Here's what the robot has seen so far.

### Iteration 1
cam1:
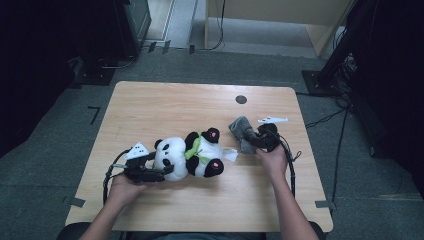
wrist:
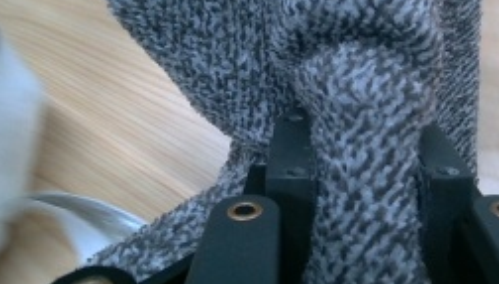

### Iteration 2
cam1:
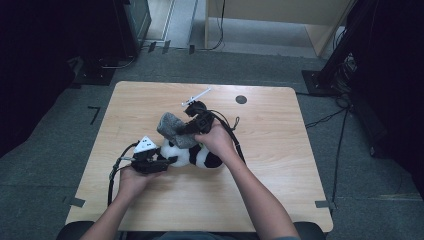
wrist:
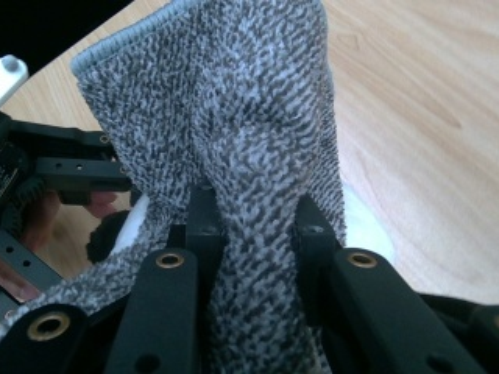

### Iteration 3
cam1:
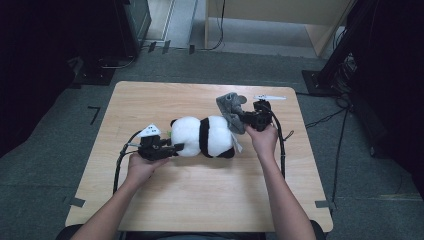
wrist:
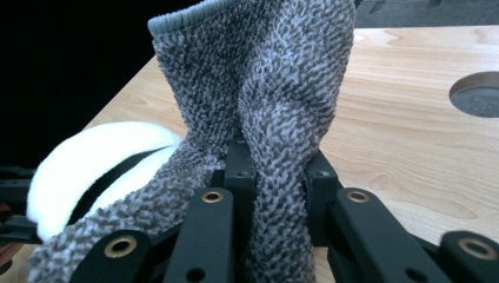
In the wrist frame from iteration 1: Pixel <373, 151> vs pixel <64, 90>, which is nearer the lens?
Pixel <373, 151>
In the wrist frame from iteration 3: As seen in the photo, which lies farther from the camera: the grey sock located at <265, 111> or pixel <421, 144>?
Pixel <421, 144>
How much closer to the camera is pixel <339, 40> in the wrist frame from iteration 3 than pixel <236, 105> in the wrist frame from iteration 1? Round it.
3 centimetres
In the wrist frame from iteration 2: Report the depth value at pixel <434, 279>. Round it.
20 centimetres
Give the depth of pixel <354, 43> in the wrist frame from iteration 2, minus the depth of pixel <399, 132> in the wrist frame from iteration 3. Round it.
5 centimetres
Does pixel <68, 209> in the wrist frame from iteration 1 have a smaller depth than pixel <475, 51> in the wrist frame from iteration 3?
Yes
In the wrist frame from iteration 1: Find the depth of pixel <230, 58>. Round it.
11 centimetres
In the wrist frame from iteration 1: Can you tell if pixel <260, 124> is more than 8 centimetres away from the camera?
Yes
